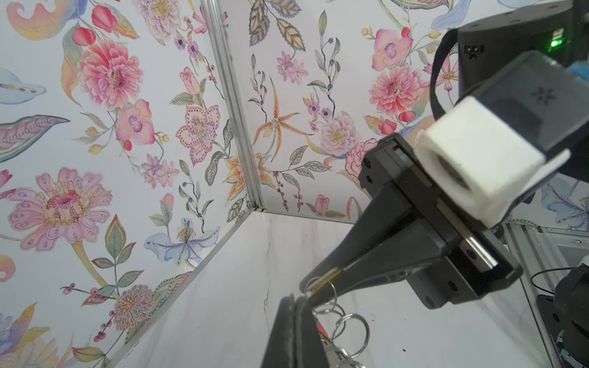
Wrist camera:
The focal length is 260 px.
Depth estimate for the spot at <578, 87>, please. Roughly is fine.

8 cm

Straight-line distance, the spot at <500, 340> to the spot at <578, 87>? Roughly is fine.

53 cm

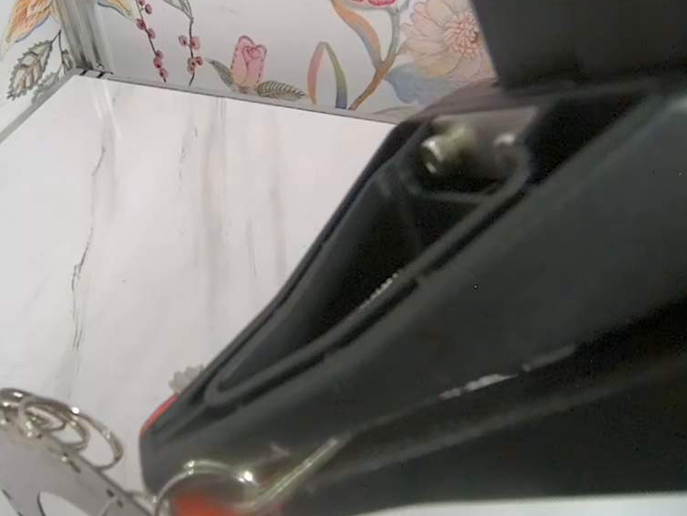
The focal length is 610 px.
Depth estimate for the spot at <605, 328>, please. Roughly is fine.

8 cm

Straight-line distance, the spot at <564, 408> to the spot at <598, 309>? Roughly is fine.

1 cm

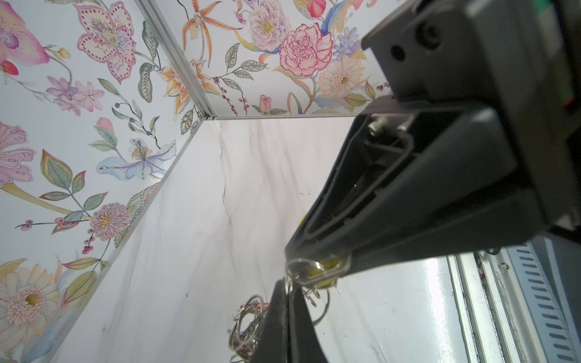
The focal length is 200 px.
Depth estimate for the spot at <357, 174>, please. Roughly is fine.

10 cm

Straight-line distance, the spot at <179, 152> to the spot at <317, 254>? Roughly is fine.

74 cm

